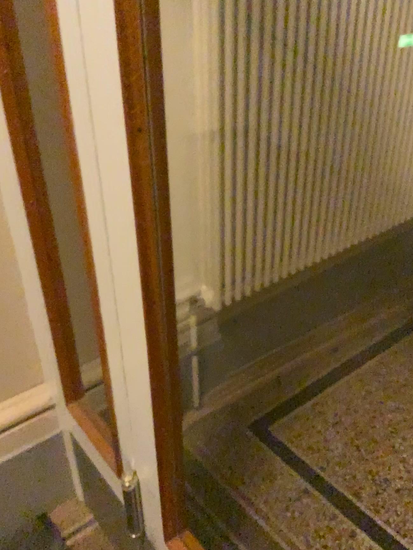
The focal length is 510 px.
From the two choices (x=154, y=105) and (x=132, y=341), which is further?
(x=132, y=341)

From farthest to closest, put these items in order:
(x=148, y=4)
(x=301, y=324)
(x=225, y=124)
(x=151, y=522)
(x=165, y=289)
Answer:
(x=301, y=324) → (x=225, y=124) → (x=151, y=522) → (x=165, y=289) → (x=148, y=4)

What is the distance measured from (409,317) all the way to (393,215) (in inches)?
20.1

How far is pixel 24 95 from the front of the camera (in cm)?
102

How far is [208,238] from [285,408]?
0.75m

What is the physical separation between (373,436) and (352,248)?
0.79m

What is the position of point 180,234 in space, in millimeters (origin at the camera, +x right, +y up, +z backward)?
(-87, 136, -1700)

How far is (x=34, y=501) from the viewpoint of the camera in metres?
1.52

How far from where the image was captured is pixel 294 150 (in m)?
1.69

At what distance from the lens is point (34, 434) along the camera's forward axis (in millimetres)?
1410

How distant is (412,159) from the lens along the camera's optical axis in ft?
7.22

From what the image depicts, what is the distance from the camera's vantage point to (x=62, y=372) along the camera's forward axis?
4.30 feet

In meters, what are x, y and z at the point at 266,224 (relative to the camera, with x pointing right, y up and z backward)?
(0.20, 0.17, -1.75)

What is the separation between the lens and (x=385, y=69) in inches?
71.7

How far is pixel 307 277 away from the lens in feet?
7.07

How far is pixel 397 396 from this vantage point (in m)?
1.97

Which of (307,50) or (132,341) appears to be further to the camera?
(307,50)

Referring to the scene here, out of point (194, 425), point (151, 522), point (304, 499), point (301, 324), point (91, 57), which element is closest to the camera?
point (91, 57)

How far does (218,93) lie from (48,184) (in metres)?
0.53

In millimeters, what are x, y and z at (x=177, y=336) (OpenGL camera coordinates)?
(-102, -218, -1824)

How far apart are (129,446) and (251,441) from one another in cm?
84

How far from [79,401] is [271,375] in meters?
0.97

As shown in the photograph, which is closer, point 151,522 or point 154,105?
point 154,105
